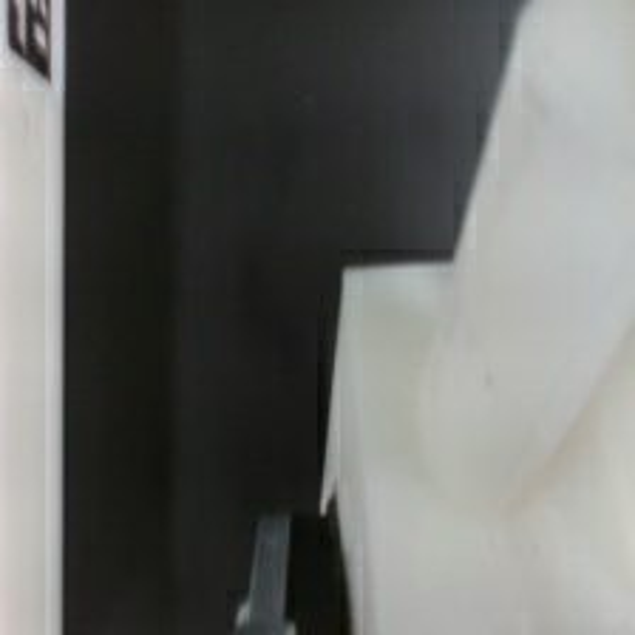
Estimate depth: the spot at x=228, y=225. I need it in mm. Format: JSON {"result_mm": 139}
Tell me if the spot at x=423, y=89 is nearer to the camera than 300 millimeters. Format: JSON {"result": true}
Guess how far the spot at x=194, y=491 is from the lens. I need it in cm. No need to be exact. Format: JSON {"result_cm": 14}
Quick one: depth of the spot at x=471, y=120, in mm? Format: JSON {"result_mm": 143}
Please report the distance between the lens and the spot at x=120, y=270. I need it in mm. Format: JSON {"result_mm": 137}
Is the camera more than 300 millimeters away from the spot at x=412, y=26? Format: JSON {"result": false}
